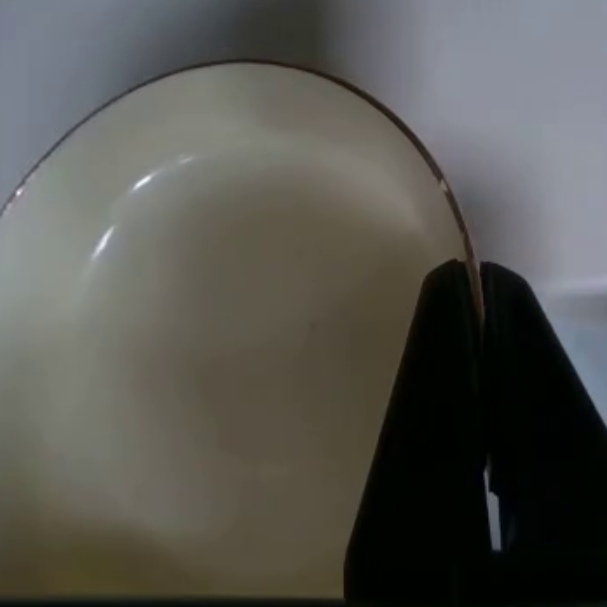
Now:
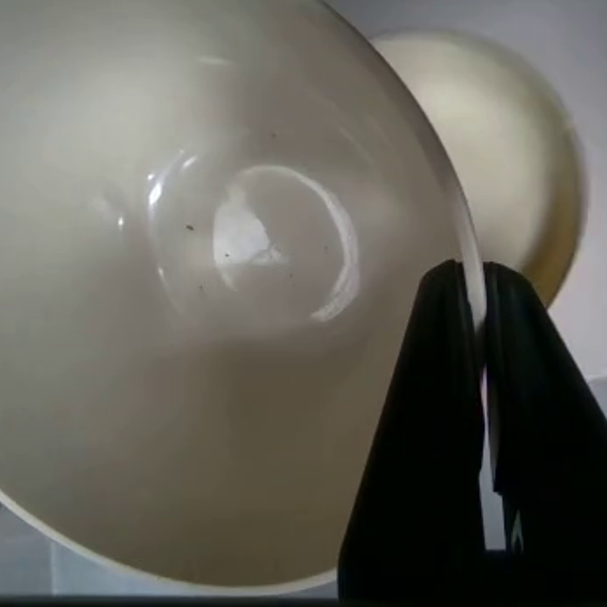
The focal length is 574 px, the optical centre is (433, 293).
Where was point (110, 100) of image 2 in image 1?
out of view
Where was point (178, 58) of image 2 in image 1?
out of view
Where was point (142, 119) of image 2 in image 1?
out of view
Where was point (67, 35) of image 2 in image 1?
out of view
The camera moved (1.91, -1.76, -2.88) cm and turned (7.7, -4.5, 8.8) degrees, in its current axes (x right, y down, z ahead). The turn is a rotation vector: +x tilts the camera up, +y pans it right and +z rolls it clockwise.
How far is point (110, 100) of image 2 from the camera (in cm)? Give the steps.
Match in image 1: out of view, so can't triangulate
Depth by eye ≈ 15.2 cm
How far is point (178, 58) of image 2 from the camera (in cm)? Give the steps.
Match in image 1: out of view, so can't triangulate
Depth by eye ≈ 14.8 cm
